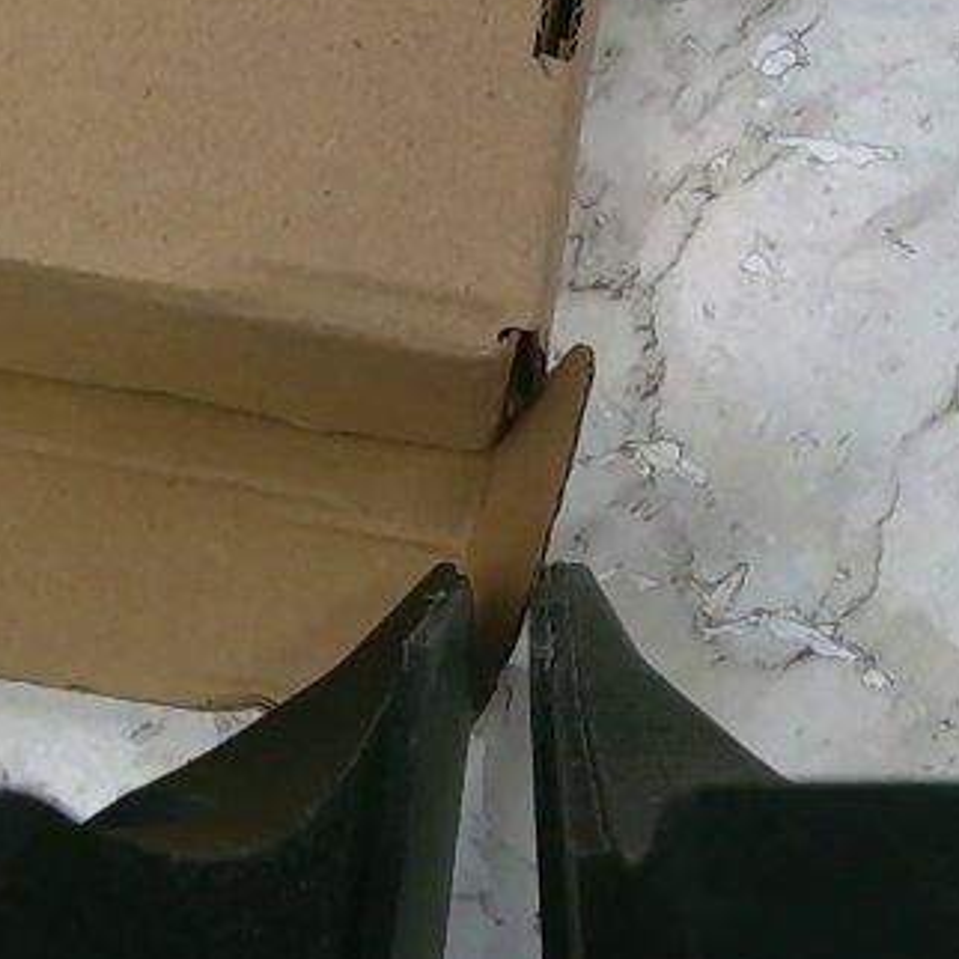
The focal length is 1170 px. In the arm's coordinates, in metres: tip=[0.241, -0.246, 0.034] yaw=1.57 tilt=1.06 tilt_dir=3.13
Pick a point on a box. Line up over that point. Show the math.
Box: at (87, 114)
Where the gripper would land: (503, 593)
Gap right in the picture ≈ -0.044 m
Gap up in the picture ≈ 0.048 m
Picture right, in the arm's axes = (cos(yaw), sin(yaw)) = (cos(1.57), sin(1.57)) = (0.001, 1.000)
Picture up, in the arm's axes = (-sin(yaw), cos(yaw)) = (-1.000, 0.001)
Move = gap right * picture right + gap up * picture up = -0.044 * (0.001, 1.000) + 0.048 * (-1.000, 0.001) = (-0.048, -0.044) m
Target = tip + move = (0.241, -0.246) + (-0.048, -0.044) = (0.193, -0.290) m
Distance to move = sqrt((-0.048)^2 + (-0.044)^2) = 0.065 m
Lined up before the move (within 0.02 m)? 0.065 >= 0.02, so no
